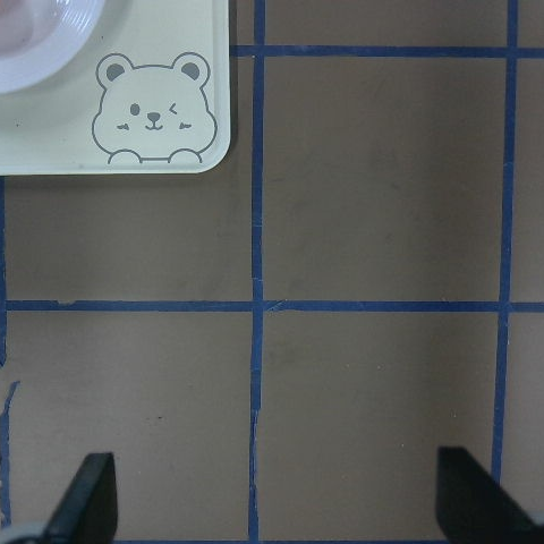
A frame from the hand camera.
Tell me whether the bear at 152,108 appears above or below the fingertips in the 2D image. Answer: above
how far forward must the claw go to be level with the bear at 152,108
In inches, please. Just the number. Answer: 13.8
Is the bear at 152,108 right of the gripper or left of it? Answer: left
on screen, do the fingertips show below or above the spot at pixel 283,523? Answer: above
